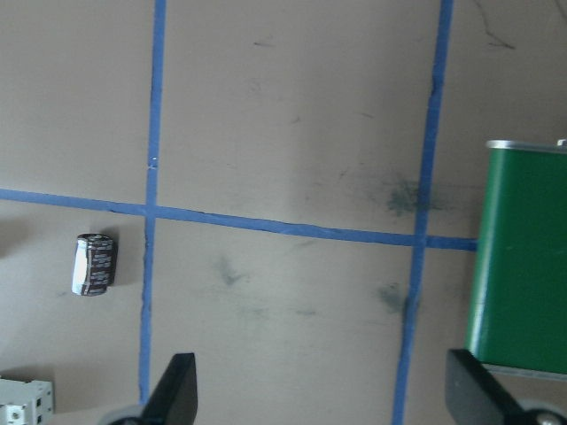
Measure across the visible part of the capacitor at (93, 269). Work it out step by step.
Real size: about 5.5 cm
Opposite edges: (91, 295), (98, 233)
Apparent size = sqrt((98 - 91)^2 + (295 - 233)^2) = 62 px
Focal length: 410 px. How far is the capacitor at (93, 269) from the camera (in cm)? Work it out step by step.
Depth = focal length * real size / apparent size = 410 * 5.5 / 62 = 36.4 cm
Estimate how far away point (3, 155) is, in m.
0.388
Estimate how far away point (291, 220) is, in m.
0.364
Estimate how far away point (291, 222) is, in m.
0.364
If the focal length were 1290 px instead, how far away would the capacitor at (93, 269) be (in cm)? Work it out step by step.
Depth = focal length * real size / apparent size = 1290 * 5.5 / 62 = 114.4 cm
